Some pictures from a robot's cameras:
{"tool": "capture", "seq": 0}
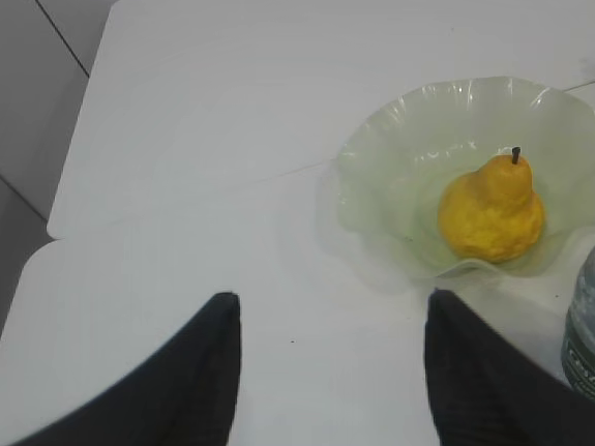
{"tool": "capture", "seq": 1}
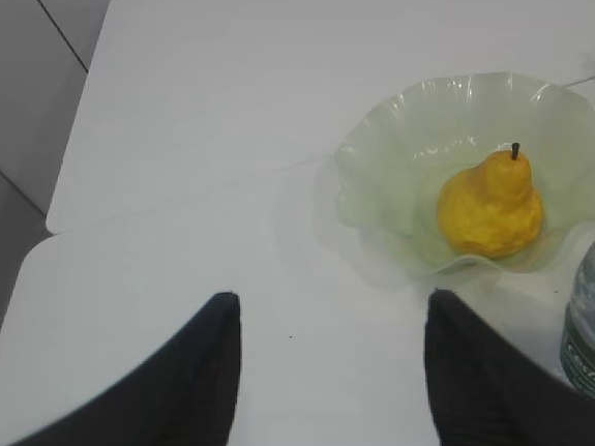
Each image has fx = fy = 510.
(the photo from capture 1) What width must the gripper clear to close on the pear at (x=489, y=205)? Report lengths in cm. 7.1 centimetres
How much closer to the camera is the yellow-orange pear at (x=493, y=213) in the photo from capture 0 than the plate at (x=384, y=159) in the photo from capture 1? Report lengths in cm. 10.7 centimetres
